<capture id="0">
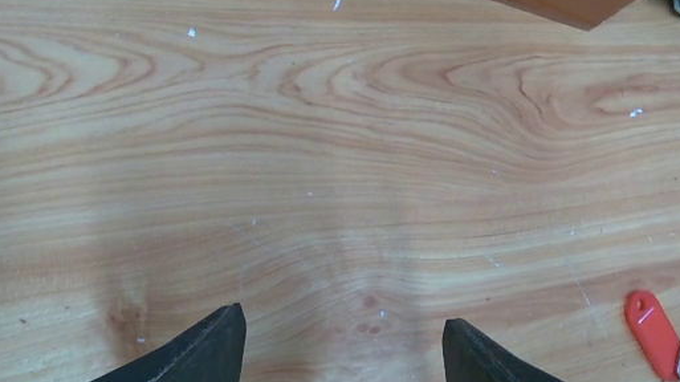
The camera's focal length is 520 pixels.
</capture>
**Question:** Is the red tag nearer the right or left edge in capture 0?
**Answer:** Right

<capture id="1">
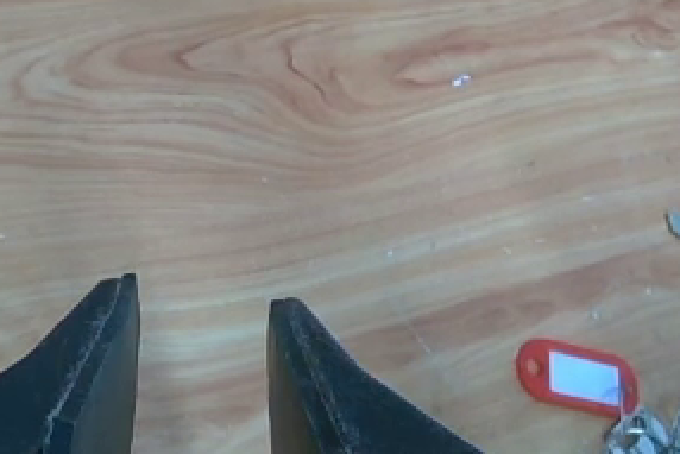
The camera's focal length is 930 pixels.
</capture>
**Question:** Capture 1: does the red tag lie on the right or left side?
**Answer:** Right

